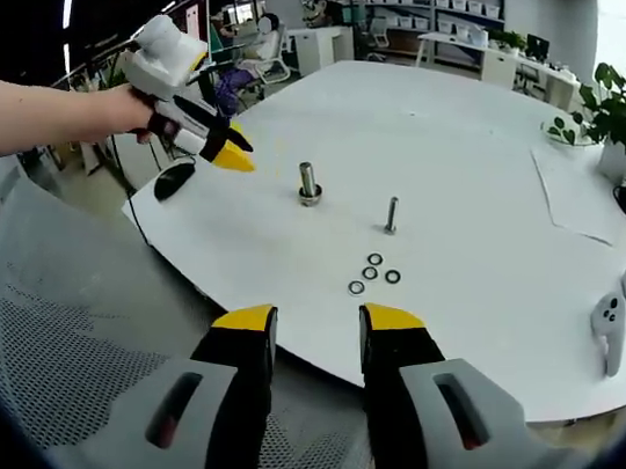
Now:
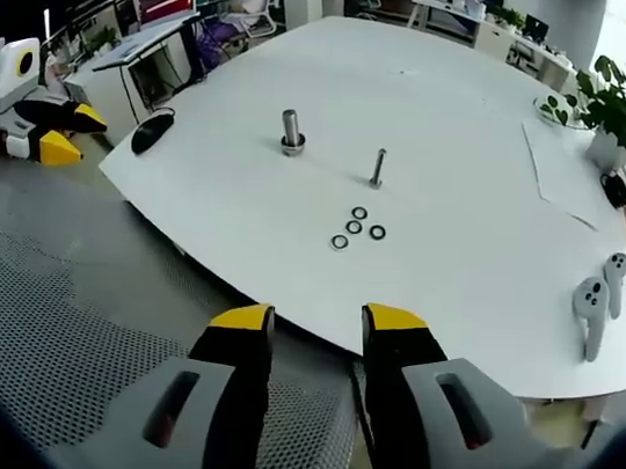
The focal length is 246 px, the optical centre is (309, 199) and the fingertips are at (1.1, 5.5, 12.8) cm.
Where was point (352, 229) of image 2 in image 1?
[369, 275]
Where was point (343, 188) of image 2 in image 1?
[359, 235]
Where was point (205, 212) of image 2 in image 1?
[227, 259]
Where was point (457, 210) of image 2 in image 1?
[470, 248]
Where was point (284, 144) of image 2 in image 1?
[302, 195]
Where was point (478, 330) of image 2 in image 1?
[495, 360]
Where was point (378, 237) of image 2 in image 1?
[393, 281]
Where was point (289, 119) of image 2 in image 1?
[305, 171]
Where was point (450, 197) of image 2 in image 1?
[463, 236]
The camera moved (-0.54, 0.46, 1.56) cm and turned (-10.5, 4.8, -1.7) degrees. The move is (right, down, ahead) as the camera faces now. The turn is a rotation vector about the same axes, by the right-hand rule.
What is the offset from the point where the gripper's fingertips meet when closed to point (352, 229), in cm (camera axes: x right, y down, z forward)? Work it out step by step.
In image 1: (369, 275)
Lens distortion: small
Corrected for the turn = (369, 275) rotated by (10.5, -4.8, 1.7) degrees = (344, 228)
Parallax in x = 344 - 352 = -8 px, too small to triangulate
Estimated depth ≈ 27.8 cm
Right of the camera ≈ 5.0 cm
Down from the camera ≈ 3.5 cm
Offset = (right, down, depth) - fingertips = (5.0, 3.5, 27.8) - (1.1, 5.5, 12.8) = (3.9, -2.0, 15.0) cm
Between the fingers? no
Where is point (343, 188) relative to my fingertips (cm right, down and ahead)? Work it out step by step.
In image 1: (359, 235)
Lens distortion: small
Corrected for the turn = (359, 235) rotated by (10.5, -4.8, 1.7) degrees = (337, 191)
Parallax in x = 337 - 343 = -6 px, too small to triangulate
Estimated depth ≈ 31.5 cm
Right of the camera = (x - centre x) * depth / focal length = (343 - 309) * 31.5 / 246 = 4.4 cm
Down from the camera = (y - centre y) * depth / focal length = (188 - 199) * 31.5 / 246 = -1.4 cm
Offset = (right, down, depth) - fingertips = (4.4, -1.4, 31.5) - (1.1, 5.5, 12.8) = (3.3, -6.9, 18.7) cm
Between the fingers? no
